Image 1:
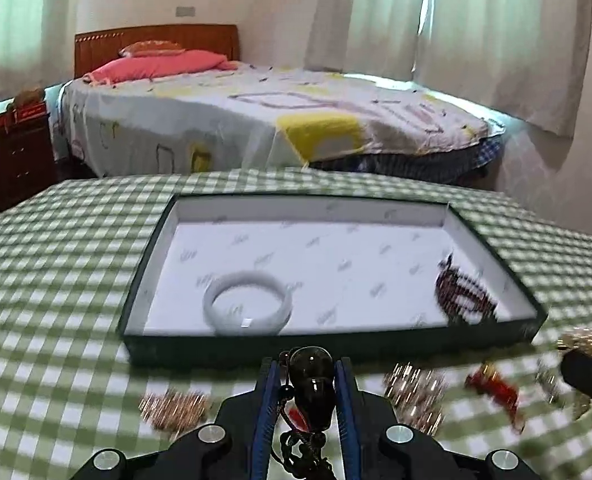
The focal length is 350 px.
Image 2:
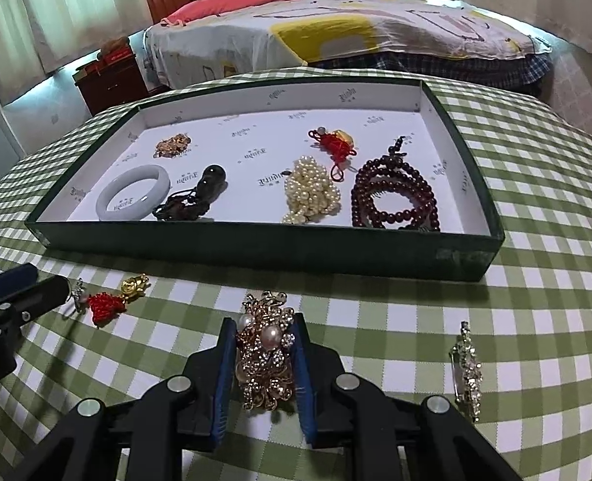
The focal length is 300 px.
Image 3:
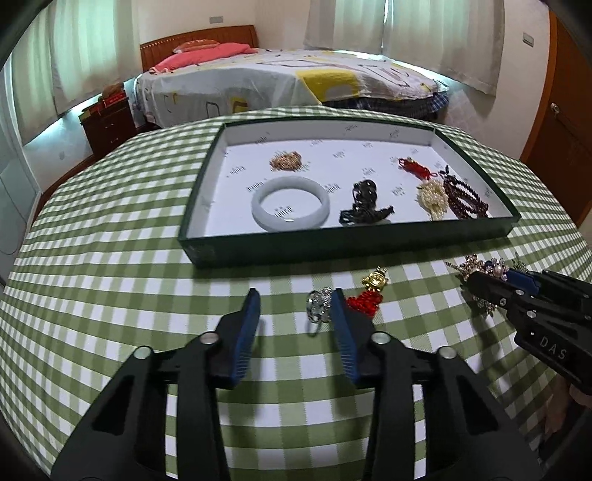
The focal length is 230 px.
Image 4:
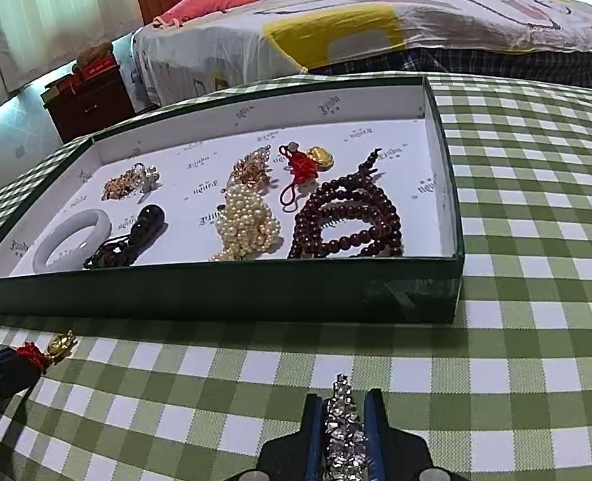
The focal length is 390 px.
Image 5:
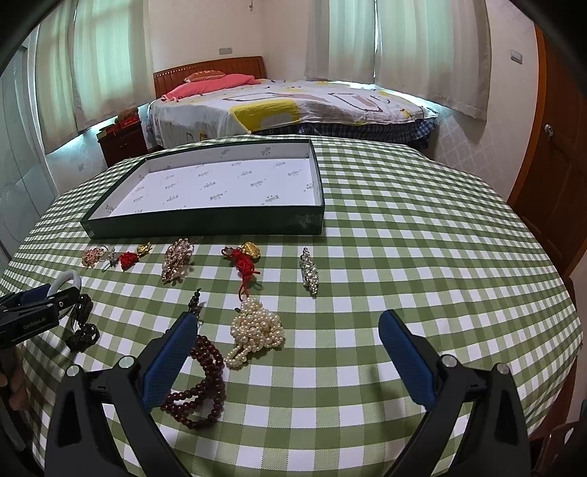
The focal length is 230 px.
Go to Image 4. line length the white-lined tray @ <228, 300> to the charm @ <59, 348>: 4.3 inches.
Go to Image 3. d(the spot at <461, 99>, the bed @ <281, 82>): 59.4 inches.
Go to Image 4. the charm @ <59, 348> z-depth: 7.0 inches.
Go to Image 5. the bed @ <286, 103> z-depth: 22.4 inches.
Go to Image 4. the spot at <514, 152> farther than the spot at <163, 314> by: 2.4 inches.
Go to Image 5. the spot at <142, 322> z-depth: 6.2 inches.
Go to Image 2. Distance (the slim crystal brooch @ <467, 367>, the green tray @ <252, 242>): 4.6 inches.
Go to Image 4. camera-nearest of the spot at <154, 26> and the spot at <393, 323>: The spot at <393, 323>.
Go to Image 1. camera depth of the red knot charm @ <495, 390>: 7.8 inches.
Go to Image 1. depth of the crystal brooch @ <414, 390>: 7.6 inches.
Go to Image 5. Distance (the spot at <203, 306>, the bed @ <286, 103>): 25.1 inches.
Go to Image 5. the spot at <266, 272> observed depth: 7.7 inches.
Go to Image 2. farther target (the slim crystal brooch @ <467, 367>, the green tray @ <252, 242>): The green tray.
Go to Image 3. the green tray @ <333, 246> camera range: 6.1 inches.
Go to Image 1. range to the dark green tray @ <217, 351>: 8.0 inches.
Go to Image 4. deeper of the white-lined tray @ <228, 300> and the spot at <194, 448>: The white-lined tray @ <228, 300>.
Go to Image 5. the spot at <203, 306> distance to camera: 6.7 inches.
